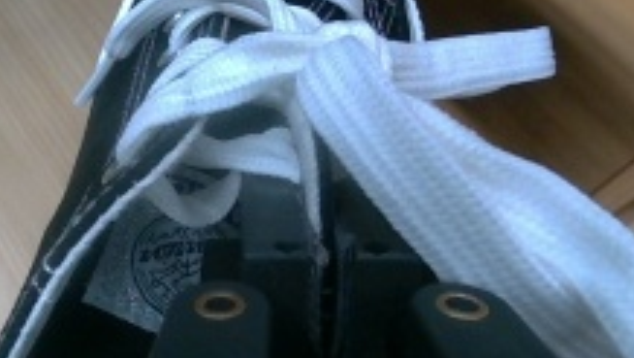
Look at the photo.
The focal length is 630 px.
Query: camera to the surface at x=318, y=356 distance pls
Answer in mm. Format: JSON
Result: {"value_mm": 85}
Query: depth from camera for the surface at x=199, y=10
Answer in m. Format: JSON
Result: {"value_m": 0.149}
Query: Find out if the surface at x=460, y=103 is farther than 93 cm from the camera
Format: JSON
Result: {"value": false}
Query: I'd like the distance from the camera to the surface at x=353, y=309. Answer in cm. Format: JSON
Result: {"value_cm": 8.2}
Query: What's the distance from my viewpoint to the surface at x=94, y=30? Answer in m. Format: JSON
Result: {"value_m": 0.374}
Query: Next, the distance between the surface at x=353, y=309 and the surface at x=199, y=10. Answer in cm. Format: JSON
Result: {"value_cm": 9.4}
